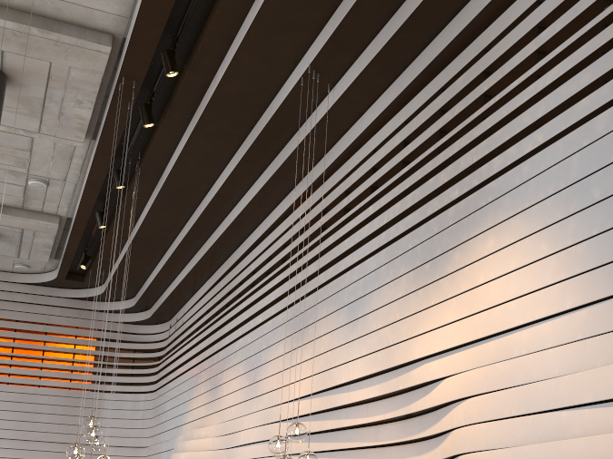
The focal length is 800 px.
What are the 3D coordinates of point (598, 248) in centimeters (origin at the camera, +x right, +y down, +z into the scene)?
(153, 10, 428)

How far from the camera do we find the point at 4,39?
7.93 meters

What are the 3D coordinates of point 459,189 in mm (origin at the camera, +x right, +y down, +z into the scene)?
(1076, -275, 5753)

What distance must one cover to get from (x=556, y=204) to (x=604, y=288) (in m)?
0.69

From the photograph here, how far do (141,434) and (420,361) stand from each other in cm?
1036

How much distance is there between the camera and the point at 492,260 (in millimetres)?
5177

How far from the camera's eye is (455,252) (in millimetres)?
5630

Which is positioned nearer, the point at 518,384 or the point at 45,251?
the point at 518,384

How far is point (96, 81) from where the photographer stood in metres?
8.57

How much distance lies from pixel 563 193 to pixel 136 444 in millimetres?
12026

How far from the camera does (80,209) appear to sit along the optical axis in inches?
466

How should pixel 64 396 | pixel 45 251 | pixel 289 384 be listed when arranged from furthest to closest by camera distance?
pixel 64 396
pixel 45 251
pixel 289 384

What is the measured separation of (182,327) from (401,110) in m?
8.15

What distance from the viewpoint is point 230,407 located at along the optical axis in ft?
33.0

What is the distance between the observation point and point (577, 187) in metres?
4.56

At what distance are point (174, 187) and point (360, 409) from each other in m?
4.71

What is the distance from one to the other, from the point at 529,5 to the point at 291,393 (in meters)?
4.37

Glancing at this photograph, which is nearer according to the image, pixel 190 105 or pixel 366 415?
pixel 366 415

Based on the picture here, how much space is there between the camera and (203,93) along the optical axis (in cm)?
858

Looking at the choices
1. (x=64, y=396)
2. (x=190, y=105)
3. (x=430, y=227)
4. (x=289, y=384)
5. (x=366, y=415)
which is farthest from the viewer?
(x=64, y=396)

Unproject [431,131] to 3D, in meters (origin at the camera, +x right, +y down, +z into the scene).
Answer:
(0.98, -0.75, 6.47)

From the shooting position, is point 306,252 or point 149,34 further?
point 306,252

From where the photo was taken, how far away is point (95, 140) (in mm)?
10153
